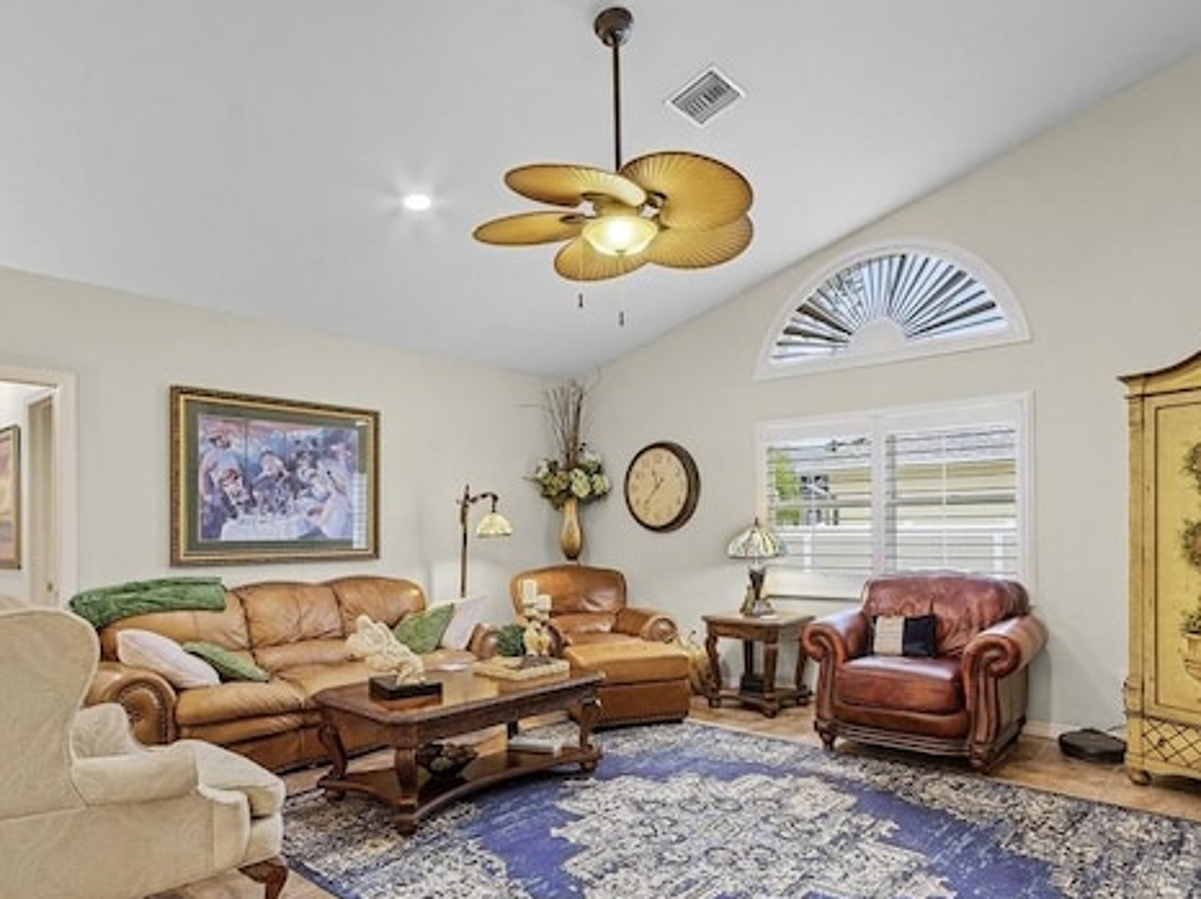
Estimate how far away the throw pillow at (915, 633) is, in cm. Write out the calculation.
Edge pixels: (919, 615), (919, 657)
Actual span ~ 24.6 cm
Span in pixels = 657 - 615 = 42 px
Focal length ~ 780 px
Distance = focal length * actual span / span in pixels = 780 * 24.6 / 42 = 456.9 cm
